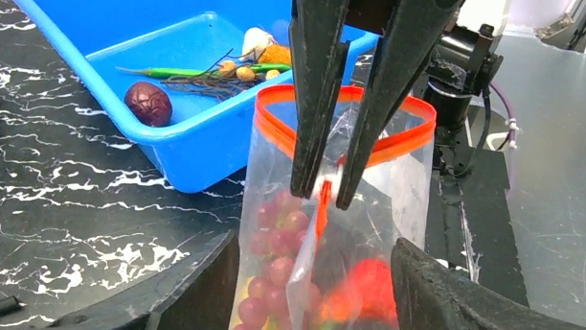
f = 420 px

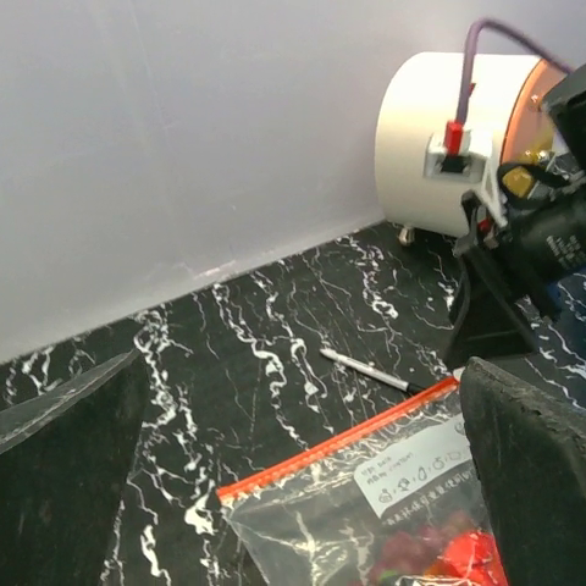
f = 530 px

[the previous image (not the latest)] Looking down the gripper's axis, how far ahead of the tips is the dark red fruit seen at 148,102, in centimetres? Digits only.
31.5
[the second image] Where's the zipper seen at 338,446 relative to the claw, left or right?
right
